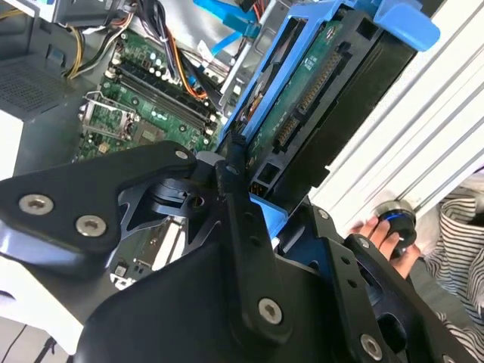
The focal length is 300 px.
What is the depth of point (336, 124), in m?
0.11
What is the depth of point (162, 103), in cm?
41.4
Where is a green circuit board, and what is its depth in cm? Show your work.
Position in the image: (305, 75)
Opposite edges: (249, 167), (340, 22)
Apparent span = √((340 − 249)² + (167 − 22)²) = 171 px
Real span ≈ 6.7 cm
Depth = focal length × real span ÷ apparent span = 300 × 6.7 ÷ 171 = 11.8 cm
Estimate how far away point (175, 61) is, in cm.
33.9
